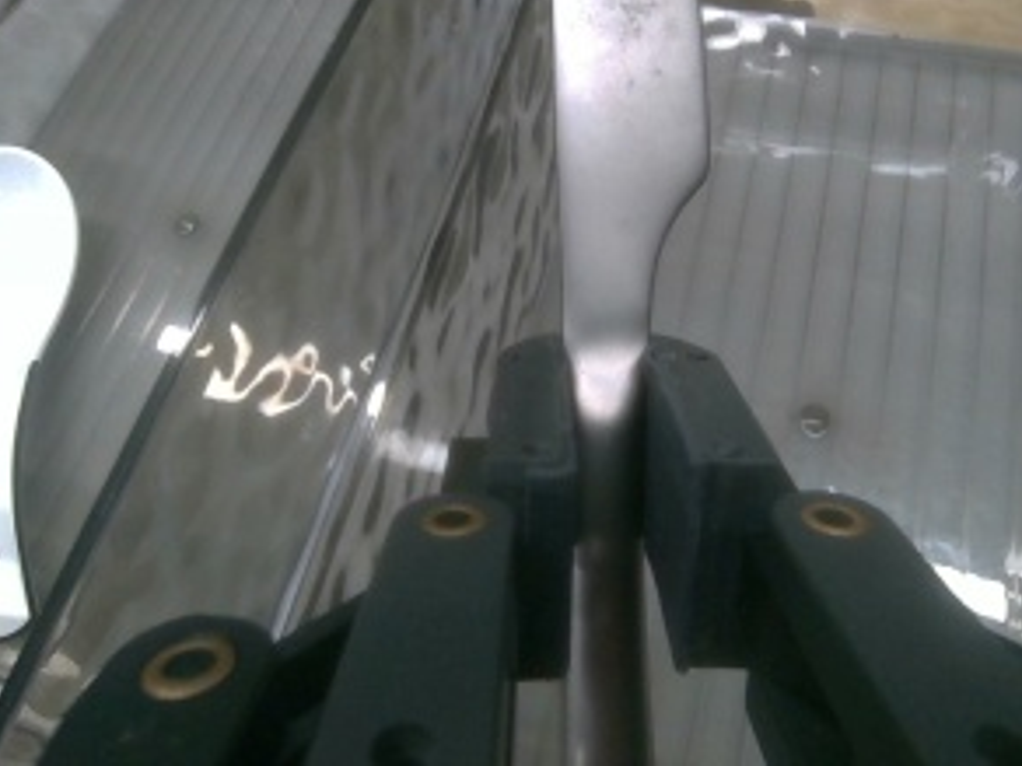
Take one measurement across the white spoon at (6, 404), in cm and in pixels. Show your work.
Physical span ≈ 13.4 cm
Edges: (6, 638), (7, 148)
Apparent span = √((7 - 6)² + (638 - 148)²) = 490 px
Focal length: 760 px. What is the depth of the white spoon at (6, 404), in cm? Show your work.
Distance from the camera = focal length · physical span / apparent span = 760 · 13.4 / 490 = 20.8 cm
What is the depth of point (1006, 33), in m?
0.217
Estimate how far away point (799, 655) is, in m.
0.064
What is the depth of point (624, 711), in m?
0.085
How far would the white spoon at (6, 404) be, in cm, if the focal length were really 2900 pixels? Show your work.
Distance from the camera = focal length · physical span / apparent span = 2900 · 13.4 / 490 = 79.3 cm
